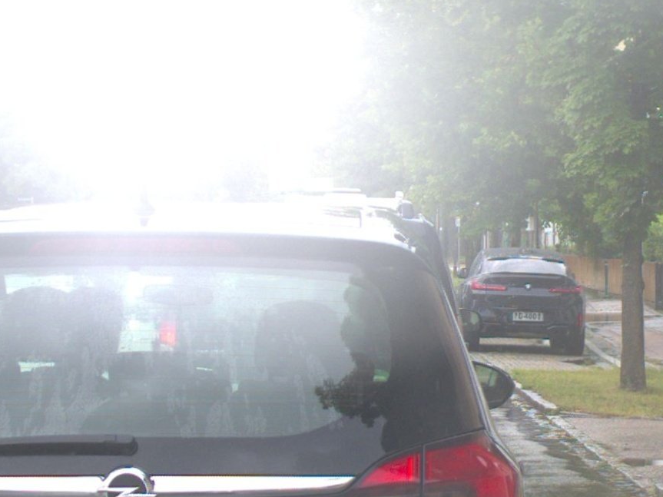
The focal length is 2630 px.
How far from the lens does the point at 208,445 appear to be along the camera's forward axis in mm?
5338

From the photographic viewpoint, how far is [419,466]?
17.4 feet

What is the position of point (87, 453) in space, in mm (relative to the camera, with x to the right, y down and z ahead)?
(-495, 413, 5335)

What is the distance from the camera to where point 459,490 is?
5.49m

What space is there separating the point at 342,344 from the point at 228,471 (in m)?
0.36

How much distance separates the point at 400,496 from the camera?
536 cm

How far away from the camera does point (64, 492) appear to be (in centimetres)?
529

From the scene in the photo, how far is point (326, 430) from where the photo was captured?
5338 mm

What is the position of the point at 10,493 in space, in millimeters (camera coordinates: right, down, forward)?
(-649, 492, 5326)

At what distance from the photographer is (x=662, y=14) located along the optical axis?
83.0 ft

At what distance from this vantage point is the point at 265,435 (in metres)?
5.33

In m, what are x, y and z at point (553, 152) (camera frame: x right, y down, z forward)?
(4.39, -1.88, 51.96)

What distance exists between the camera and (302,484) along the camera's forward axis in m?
5.23
